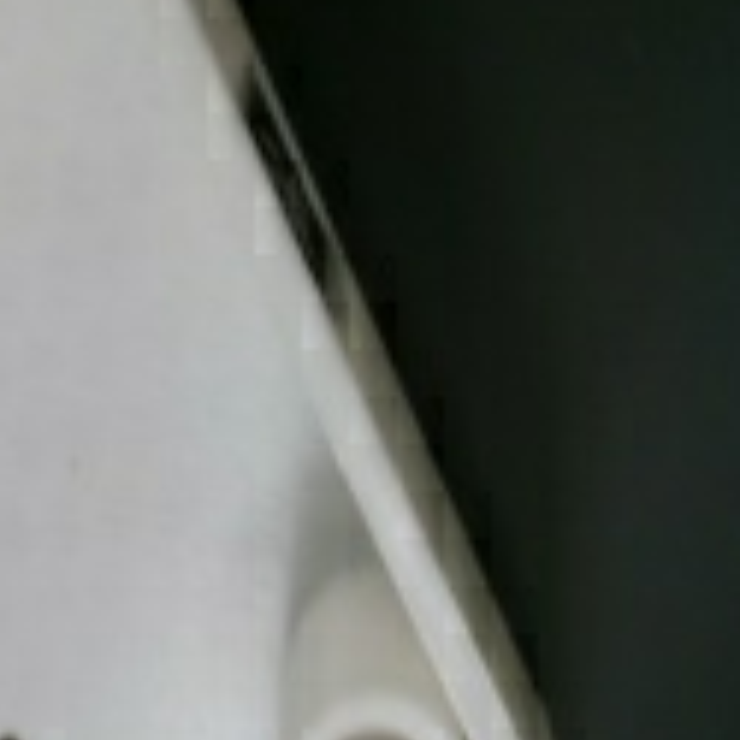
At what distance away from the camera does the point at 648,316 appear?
0.170 metres

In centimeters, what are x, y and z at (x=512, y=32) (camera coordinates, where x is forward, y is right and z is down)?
(15.8, 2.4, -3.2)

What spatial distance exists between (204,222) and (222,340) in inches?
0.51

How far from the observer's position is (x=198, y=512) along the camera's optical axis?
6.83 inches

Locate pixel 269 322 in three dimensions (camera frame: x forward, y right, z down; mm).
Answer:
(167, -18, -5)

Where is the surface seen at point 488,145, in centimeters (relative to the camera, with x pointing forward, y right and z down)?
(16.2, 2.1, -2.2)

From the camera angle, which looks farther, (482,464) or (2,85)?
(482,464)

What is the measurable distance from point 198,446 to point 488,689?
0.058 meters

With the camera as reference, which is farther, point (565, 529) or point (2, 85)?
point (565, 529)

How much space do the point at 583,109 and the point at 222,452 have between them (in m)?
0.073

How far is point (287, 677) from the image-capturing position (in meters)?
0.175

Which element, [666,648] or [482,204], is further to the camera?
[666,648]

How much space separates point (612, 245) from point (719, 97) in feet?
0.074

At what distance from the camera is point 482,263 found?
16.6cm

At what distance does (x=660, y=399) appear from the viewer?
0.570ft

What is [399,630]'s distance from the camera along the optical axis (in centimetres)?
16.1

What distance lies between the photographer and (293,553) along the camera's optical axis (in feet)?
0.576

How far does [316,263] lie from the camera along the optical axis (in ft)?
0.469

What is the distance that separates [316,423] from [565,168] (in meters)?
0.051

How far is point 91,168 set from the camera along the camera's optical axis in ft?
0.516

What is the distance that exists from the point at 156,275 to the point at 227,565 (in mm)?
35
